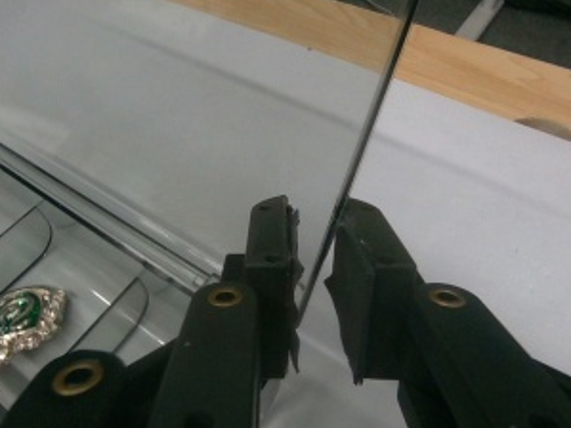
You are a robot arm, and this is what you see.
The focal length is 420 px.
[request] How far is the surface at (533, 33) from where the picture was taken? In inches, please. Roughly is fine.
[reply] 54
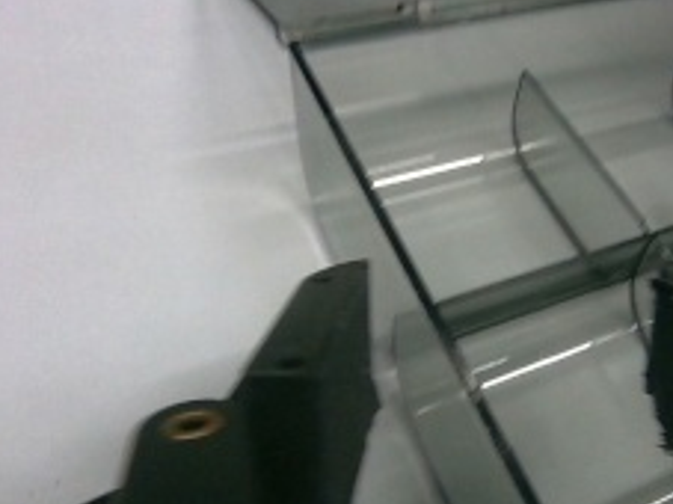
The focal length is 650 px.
[request] How far is the surface at (194, 217) from where the picture was taken? In inches, please. Roughly is fine.
[reply] 7
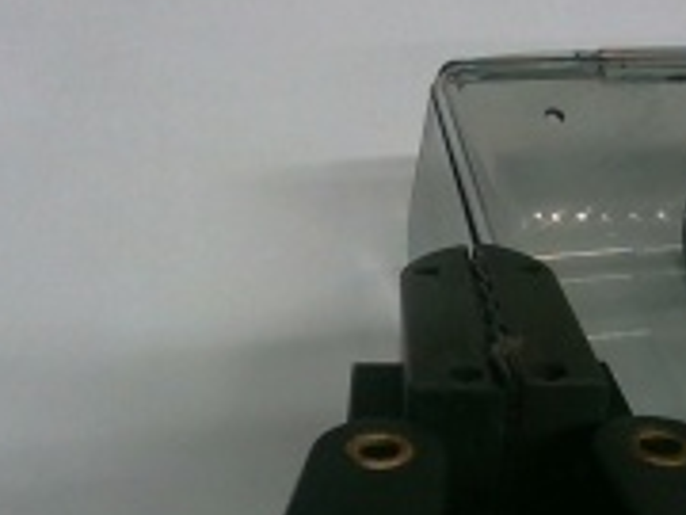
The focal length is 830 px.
[request] How far is the surface at (242, 276) from where the picture was taken? In inches, please. Roughly is fine.
[reply] 7
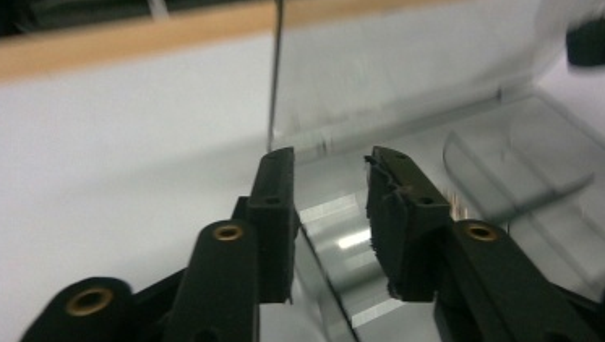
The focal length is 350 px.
[request] How far is the surface at (46, 93) from where the picture was taken? In inches, please. Roughly is fine.
[reply] 10
